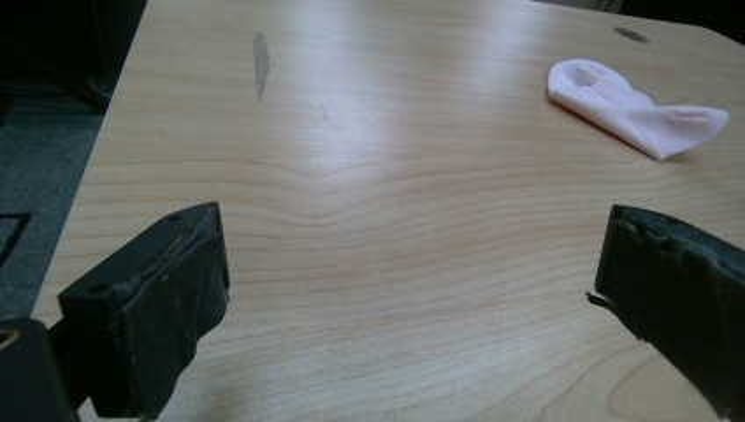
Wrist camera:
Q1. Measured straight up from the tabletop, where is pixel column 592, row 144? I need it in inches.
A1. 0.0 in

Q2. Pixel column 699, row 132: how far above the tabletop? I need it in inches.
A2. 0.8 in

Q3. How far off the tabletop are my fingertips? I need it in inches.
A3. 1.4 in

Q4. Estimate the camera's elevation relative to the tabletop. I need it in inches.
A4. 4.5 in

